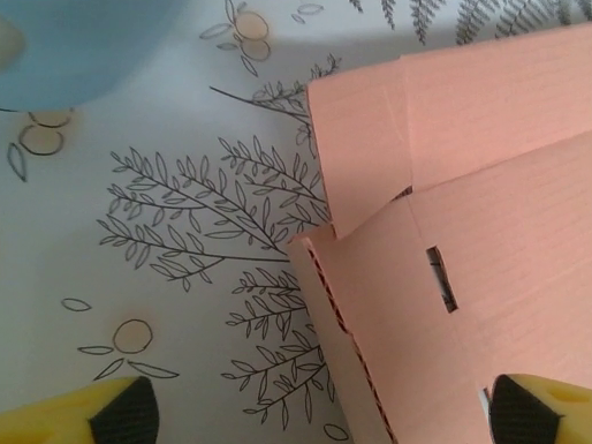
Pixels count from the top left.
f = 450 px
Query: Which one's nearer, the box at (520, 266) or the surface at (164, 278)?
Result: The surface at (164, 278).
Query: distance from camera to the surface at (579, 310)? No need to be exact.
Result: Roughly 15 centimetres.
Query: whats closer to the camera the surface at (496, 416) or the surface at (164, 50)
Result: The surface at (496, 416).
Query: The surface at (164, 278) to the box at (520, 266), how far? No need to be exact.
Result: Roughly 11 centimetres.
